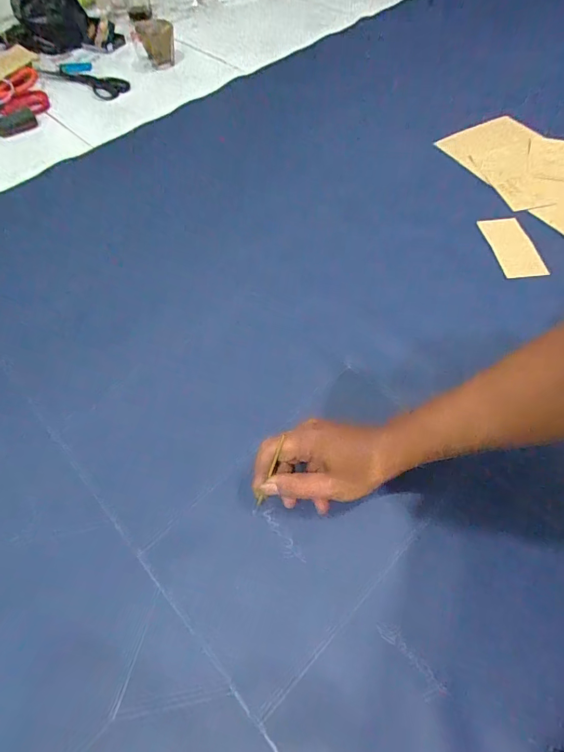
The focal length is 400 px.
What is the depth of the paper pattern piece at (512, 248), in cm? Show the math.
Edge pixels: (477, 222), (549, 274)
Actual size across the line of sight ≈ 12.9 cm
Size in the image = √((549 - 477)² + (274 - 222)²) = 89 px
Distance from the camera = focal length · actual size / size in the image = 400 · 12.9 / 89 = 58.0 cm
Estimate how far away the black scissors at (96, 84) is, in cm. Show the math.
Edge pixels: (38, 72), (130, 87)
Actual size across the line of sight ≈ 20.0 cm
Size in the image = √((130 - 38)² + (87 - 72)²) = 93 px
Distance from the camera = focal length · actual size / size in the image = 400 · 20.0 / 93 = 86.0 cm
